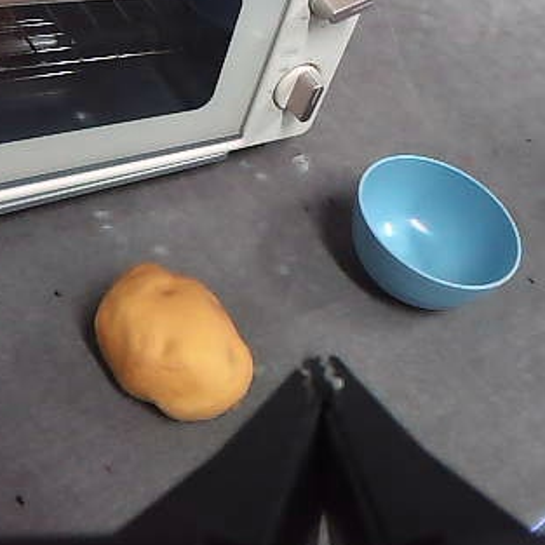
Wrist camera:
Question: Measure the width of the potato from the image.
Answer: 2.6 inches

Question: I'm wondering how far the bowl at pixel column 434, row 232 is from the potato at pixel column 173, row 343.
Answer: 9.8 inches

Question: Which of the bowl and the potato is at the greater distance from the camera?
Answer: the bowl

